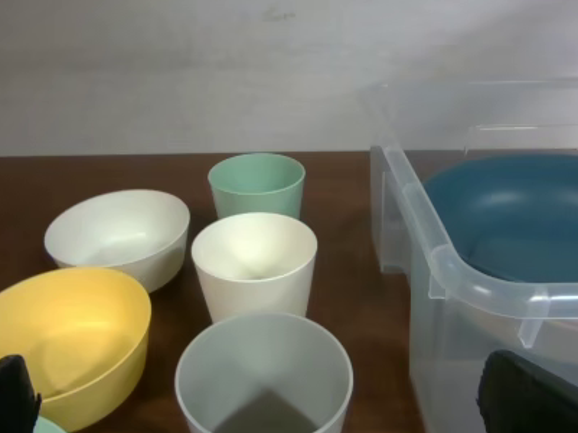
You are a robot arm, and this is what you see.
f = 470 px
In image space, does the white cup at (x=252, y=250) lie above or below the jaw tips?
above
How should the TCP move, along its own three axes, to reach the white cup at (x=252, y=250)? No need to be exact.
left: 1 cm / down: 10 cm / forward: 21 cm
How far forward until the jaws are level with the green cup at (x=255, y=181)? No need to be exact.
31 cm
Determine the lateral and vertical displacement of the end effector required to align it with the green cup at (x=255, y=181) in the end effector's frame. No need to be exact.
left: 1 cm / down: 8 cm
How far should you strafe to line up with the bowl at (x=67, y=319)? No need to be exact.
left: 14 cm
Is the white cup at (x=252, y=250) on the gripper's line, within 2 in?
no
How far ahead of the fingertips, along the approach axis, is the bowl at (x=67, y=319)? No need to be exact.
20 cm
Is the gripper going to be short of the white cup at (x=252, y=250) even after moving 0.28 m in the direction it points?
no
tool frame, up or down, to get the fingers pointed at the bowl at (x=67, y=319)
down
